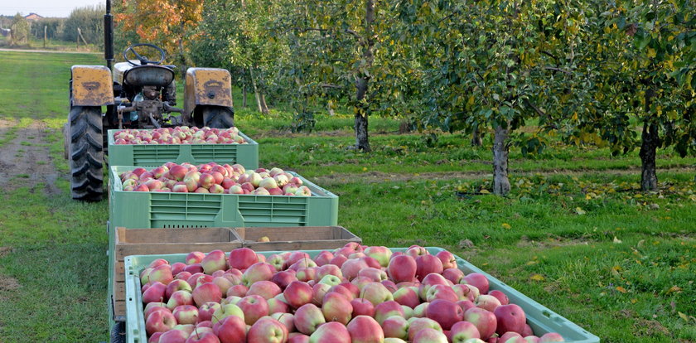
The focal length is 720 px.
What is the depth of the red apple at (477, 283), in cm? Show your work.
Edges: (465, 275), (488, 290)
Physical span ≈ 11.7 cm
Span in pixels = √((488 − 465)² + (290 − 275)²) = 27 px
Depth = focal length × physical span / span in pixels = 720 × 11.7 / 27 = 312.0 cm
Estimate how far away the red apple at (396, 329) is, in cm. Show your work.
Edges: (381, 324), (408, 324)
Physical span ≈ 9.5 cm
Span in pixels = 408 − 381 = 27 px
Depth = focal length × physical span / span in pixels = 720 × 9.5 / 27 = 253.3 cm
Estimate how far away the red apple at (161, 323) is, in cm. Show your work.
Edges: (145, 322), (176, 322)
Physical span ≈ 11.2 cm
Span in pixels = 176 − 145 = 31 px
Depth = focal length × physical span / span in pixels = 720 × 11.2 / 31 = 260.1 cm
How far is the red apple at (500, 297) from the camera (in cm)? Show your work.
Edges: (491, 290), (508, 303)
Physical span ≈ 8.7 cm
Span in pixels = √((508 − 491)² + (303 − 290)²) = 21 px
Depth = focal length × physical span / span in pixels = 720 × 8.7 / 21 = 298.3 cm
